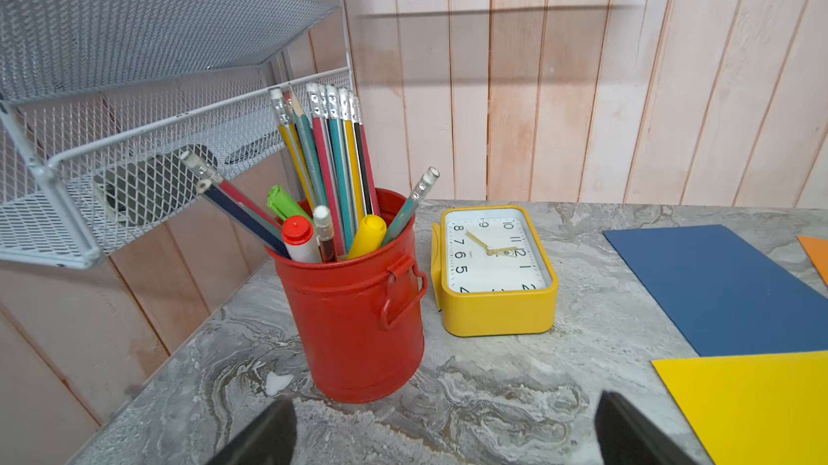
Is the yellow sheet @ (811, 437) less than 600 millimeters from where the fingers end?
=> yep
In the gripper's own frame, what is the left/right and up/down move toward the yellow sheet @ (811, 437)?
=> 222 millimeters right, then 112 millimeters down
